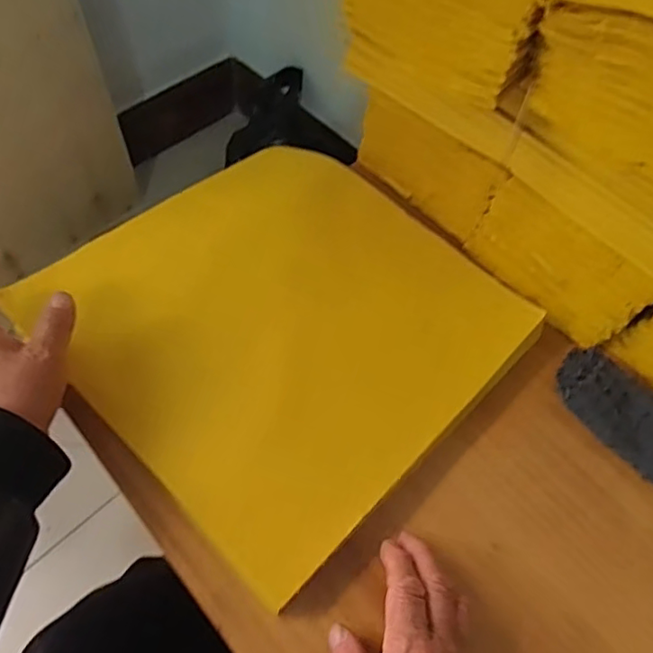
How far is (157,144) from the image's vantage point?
3.782 ft

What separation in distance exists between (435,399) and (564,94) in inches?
8.51

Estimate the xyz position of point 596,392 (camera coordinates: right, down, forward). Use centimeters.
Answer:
(20.1, 4.9, 42.9)

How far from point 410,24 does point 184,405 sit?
0.30 m

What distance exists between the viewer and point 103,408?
0.41 meters

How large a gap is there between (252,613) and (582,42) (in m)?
0.40

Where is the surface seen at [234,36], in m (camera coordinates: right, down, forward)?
(-0.170, -0.538, 1.128)

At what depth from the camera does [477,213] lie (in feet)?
1.65

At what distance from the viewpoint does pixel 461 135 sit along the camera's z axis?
469 mm

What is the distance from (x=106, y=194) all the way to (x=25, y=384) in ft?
2.50

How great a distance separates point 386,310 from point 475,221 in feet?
0.41

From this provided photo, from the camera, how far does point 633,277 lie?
0.42 metres

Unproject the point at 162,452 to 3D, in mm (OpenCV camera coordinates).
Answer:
(-112, 87, 400)

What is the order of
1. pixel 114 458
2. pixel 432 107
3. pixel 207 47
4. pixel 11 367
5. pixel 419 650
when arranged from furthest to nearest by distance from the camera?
pixel 207 47 → pixel 432 107 → pixel 114 458 → pixel 11 367 → pixel 419 650

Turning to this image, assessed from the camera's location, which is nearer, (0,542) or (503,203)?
(0,542)

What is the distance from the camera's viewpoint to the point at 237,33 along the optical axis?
1.13m

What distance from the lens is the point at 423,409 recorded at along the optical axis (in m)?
0.42

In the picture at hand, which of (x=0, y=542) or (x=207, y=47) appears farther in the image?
(x=207, y=47)

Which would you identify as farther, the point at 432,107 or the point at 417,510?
the point at 432,107

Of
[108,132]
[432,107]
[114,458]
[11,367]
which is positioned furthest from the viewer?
[108,132]

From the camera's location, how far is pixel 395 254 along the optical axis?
1.580 feet

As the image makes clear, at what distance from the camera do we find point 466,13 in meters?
0.37

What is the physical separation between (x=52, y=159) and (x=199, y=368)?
0.67 metres
